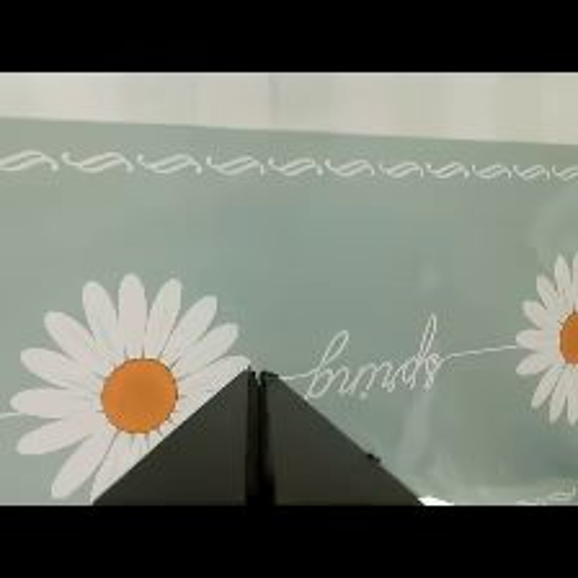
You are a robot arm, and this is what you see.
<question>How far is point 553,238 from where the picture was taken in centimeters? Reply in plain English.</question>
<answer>The depth is 41.7 centimeters.</answer>
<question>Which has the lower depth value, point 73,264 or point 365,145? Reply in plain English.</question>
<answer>Point 73,264 is nearer the lens.</answer>
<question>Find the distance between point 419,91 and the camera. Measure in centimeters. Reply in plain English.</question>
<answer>Depth: 35.6 centimeters.</answer>
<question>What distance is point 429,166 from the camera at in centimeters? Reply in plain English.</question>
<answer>About 36.7 centimeters.</answer>
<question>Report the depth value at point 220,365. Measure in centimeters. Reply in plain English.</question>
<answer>The depth is 32.3 centimeters.</answer>
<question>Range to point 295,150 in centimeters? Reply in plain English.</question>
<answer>Roughly 32.8 centimeters.</answer>
